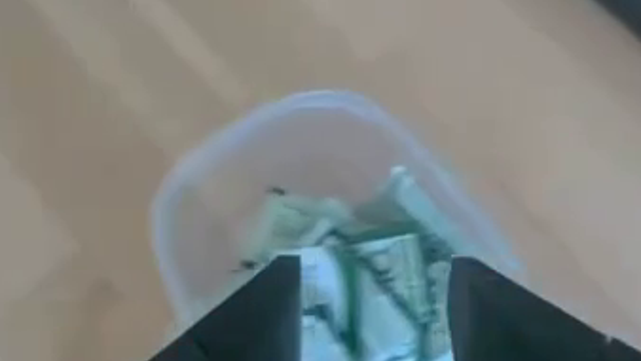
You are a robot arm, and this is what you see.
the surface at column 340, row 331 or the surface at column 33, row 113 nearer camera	surface at column 340, row 331
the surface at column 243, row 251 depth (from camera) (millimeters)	240
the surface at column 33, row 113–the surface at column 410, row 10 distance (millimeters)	170
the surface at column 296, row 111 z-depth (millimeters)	262
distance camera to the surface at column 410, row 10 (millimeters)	279
